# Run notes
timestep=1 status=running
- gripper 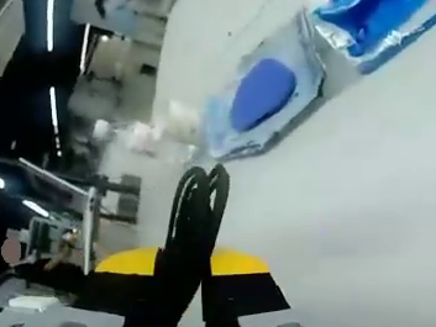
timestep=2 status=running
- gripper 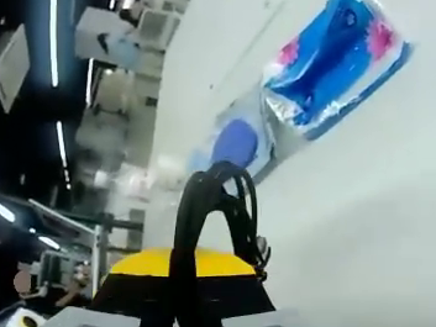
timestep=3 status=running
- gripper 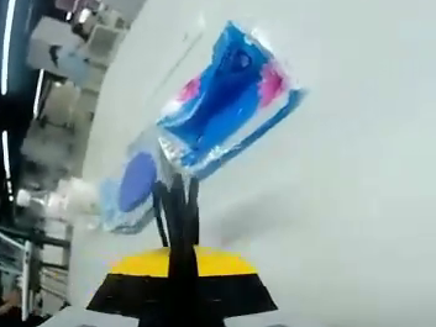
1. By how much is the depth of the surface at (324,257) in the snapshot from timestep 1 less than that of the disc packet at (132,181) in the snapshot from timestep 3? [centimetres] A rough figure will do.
16 cm.
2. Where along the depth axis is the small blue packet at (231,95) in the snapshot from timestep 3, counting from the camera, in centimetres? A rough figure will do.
21 cm.
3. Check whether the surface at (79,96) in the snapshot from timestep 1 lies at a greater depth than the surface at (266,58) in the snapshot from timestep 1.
Yep.
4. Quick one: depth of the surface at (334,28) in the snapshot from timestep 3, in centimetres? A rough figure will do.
14 cm.
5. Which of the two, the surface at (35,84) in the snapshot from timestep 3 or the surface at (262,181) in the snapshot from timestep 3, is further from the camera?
The surface at (35,84) in the snapshot from timestep 3.
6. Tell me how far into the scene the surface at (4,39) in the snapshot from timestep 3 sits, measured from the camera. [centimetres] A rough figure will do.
300 cm.
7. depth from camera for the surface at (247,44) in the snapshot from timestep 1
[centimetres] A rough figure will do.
36 cm.
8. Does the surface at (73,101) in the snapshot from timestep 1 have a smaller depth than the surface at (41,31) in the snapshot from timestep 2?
Nope.
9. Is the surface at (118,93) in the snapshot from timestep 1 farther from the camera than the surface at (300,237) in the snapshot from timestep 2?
Yep.
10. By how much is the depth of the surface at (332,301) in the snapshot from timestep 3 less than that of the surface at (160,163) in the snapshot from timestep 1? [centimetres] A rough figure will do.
54 cm.
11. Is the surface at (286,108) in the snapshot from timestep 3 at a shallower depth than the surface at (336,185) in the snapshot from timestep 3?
Nope.
